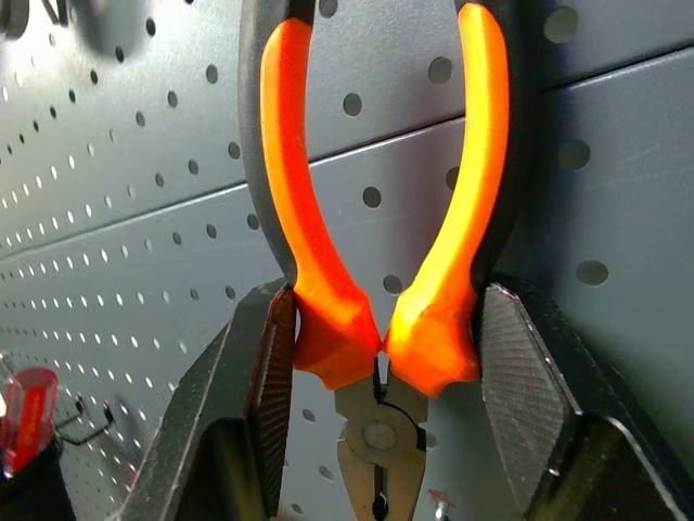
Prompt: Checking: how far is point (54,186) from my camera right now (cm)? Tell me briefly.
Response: Seen from the camera, point (54,186) lies at a depth of 22.0 centimeters.

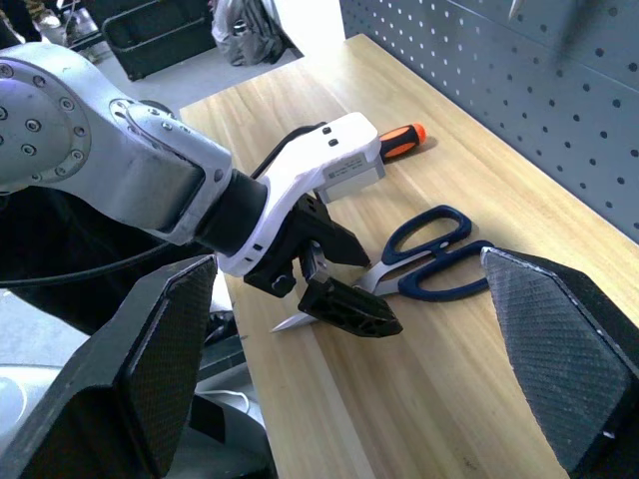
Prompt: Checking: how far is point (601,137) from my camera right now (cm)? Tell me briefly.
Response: Seen from the camera, point (601,137) lies at a depth of 28.8 centimeters.

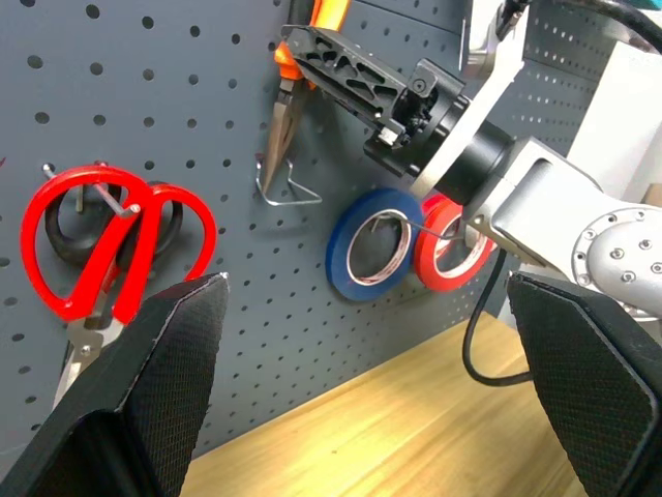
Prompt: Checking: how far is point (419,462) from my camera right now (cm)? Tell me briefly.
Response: Seen from the camera, point (419,462) lies at a depth of 40.5 centimeters.

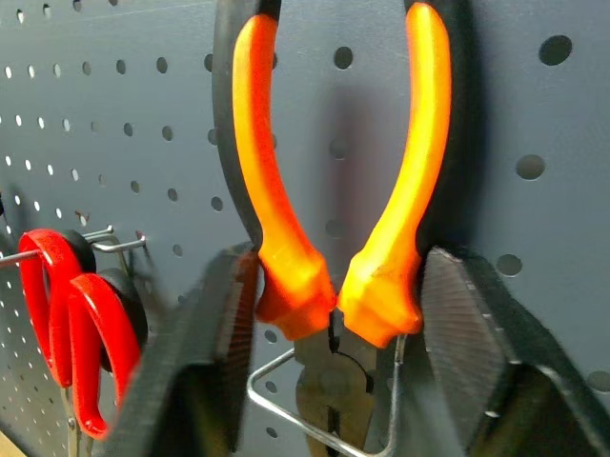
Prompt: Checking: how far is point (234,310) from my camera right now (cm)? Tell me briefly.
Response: Seen from the camera, point (234,310) lies at a depth of 7.0 centimeters.

